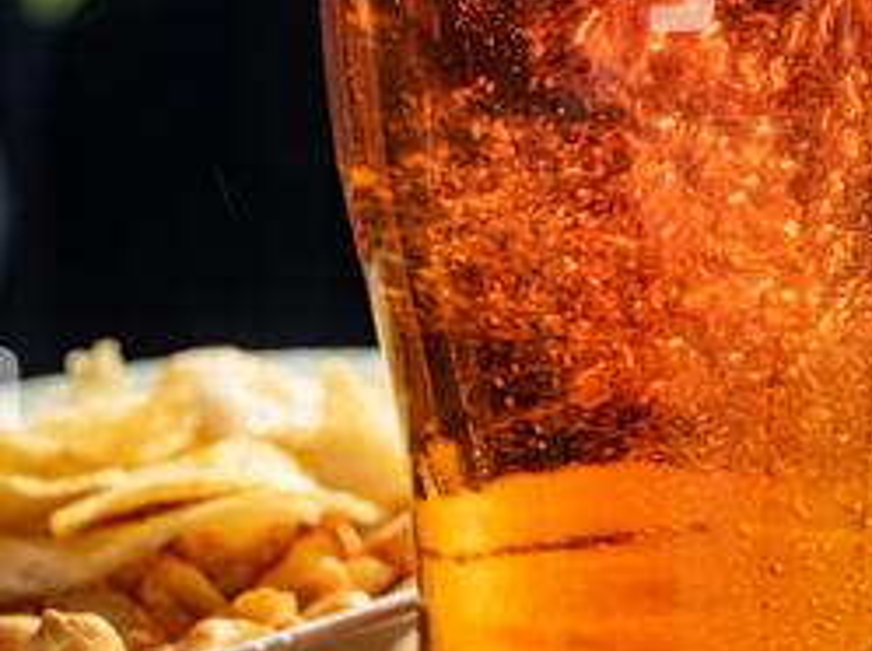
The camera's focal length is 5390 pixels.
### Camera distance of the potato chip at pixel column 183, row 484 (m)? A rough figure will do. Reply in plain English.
The picture puts the potato chip at pixel column 183, row 484 at a depth of 0.87 m.

